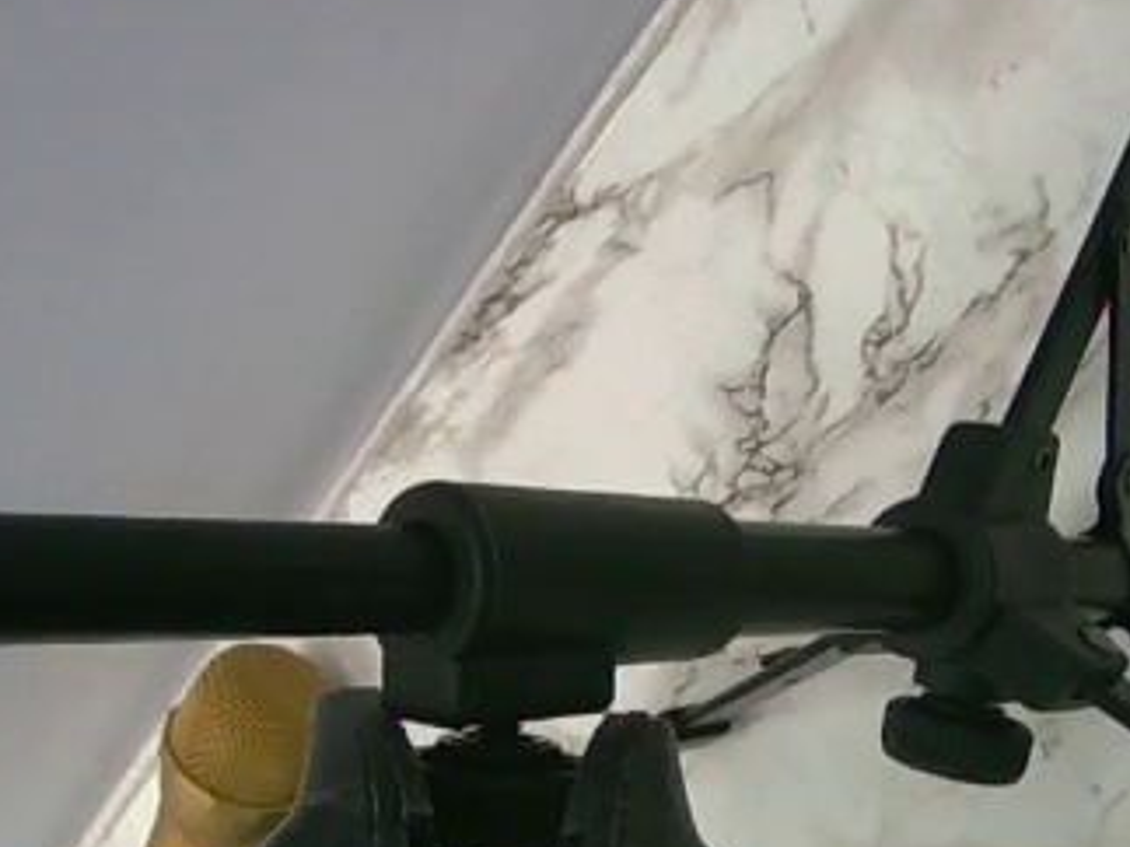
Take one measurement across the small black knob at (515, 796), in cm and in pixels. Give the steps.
True size ≈ 1.2 cm
Opposite edges: (428, 796), (568, 796)
Size in pixels = 568 − 428 = 140 px
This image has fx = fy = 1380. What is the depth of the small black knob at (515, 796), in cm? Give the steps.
Distance = focal length × true size / size in pixels = 1380 × 1.2 / 140 = 11.8 cm
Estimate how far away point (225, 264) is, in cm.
34.5
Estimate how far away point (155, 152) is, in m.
0.308
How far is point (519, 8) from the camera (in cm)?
32.1
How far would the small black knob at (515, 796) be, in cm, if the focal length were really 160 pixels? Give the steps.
Distance = focal length × true size / size in pixels = 160 × 1.2 / 140 = 1.4 cm
